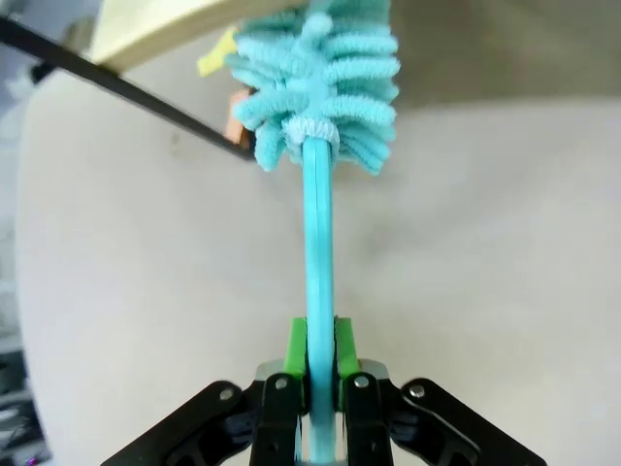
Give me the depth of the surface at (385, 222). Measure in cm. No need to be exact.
It's roughly 23 cm from the lens.

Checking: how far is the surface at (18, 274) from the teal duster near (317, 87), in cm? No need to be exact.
I get 48 cm.

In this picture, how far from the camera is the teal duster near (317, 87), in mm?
Estimated at 114 mm.

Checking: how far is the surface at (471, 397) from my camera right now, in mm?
I'd estimate 209 mm.

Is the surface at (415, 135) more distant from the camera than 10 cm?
yes

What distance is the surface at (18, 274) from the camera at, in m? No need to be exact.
Approximately 0.36 m.

